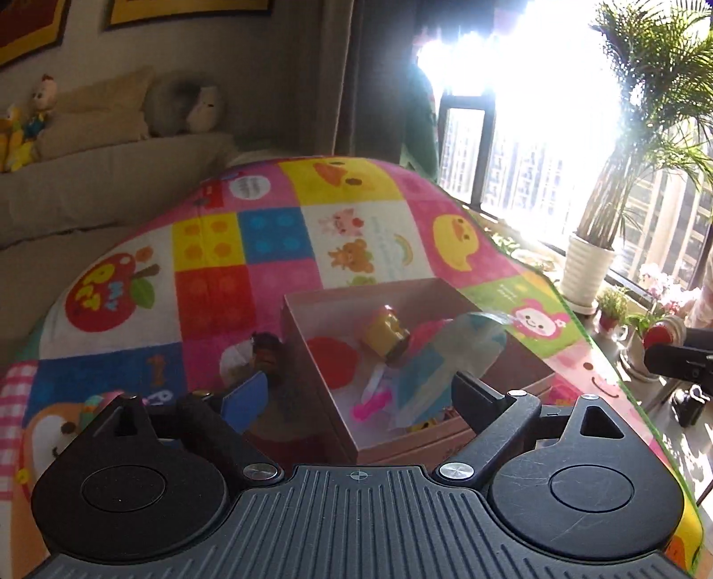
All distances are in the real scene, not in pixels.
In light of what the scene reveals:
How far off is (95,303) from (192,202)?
0.744 ft

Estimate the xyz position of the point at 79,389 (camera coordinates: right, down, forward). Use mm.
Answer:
(-292, 100, 249)

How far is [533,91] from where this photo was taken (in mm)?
1944

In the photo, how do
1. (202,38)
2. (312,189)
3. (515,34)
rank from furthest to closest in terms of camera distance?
1. (515,34)
2. (202,38)
3. (312,189)

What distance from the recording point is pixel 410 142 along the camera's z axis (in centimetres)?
143.0

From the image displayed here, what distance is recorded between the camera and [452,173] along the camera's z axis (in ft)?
10.055

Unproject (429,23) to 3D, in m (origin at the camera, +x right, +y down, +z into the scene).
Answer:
(0.461, -1.715, 1.557)

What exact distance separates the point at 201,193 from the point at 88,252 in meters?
0.546

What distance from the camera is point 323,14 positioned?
0.657 metres

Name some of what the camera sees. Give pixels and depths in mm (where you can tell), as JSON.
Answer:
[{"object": "box", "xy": [311, 338]}, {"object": "mat", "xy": [214, 250], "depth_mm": 423}]

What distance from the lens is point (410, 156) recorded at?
4.812ft

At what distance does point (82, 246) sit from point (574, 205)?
257.9 centimetres

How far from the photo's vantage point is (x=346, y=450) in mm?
196

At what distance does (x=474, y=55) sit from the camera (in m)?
2.099

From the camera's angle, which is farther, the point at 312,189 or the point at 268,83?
the point at 268,83

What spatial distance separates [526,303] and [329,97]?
2.223ft

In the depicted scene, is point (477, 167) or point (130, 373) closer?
point (130, 373)

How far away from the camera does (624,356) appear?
4.127ft
